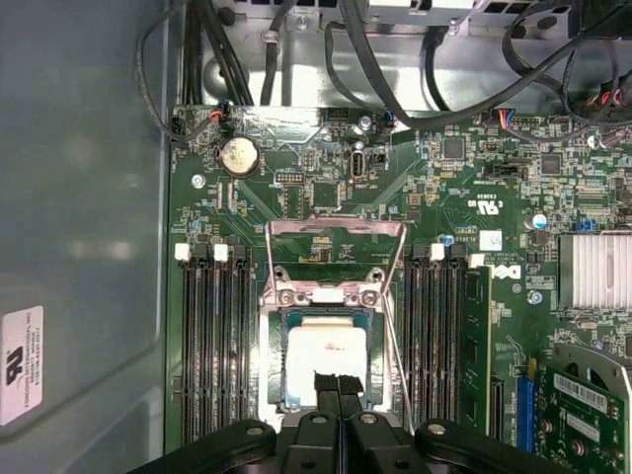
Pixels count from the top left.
From the camera's viewpoint, the closer of pixel (225,459) and pixel (33,291) is pixel (225,459).
The camera sees pixel (614,329) at a depth of 9.1 inches.
The depth of pixel (55,281) is 5.0 inches.
Pixel (142,56) sits 7.3 inches from the camera.
In camera coordinates, pixel (293,164) has a depth of 8.9 inches.
The z-distance from the camera to pixel (322,352) is 8.6 inches.
